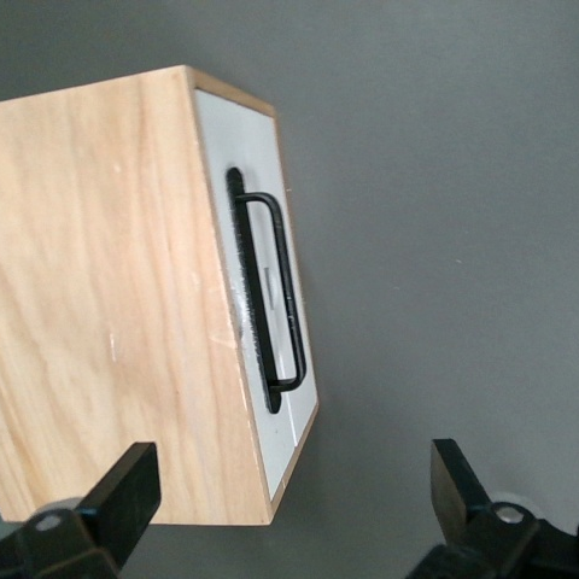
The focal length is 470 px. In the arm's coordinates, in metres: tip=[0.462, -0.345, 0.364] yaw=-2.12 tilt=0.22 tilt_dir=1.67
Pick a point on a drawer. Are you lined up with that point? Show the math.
Drawer: pixel (111, 316)
Where the gripper would land: (376, 276)
Error right in the picture ≈ -0.182 m
Error up in the picture ≈ 0.007 m (measured parallel to the ground, though from here the point appears below the landing spot)
Picture right, in the arm's axes = (cos(yaw), sin(yaw)) = (cos(-2.12), sin(-2.12)) = (-0.522, -0.853)
Picture up, in the arm's axes = (-sin(yaw), cos(yaw)) = (0.853, -0.522)
Move = error right * picture right + error up * picture up = -0.182 * (-0.522, -0.853) + 0.007 * (0.853, -0.522) = (0.101, 0.152) m
Goal = tip + move = (0.462, -0.345) + (0.101, 0.152) = (0.563, -0.193) m
Distance to move = sqrt(0.101^2 + 0.152^2) = 0.182 m
Lined up (within 0.02 m)? 0.182 >= 0.02, so no
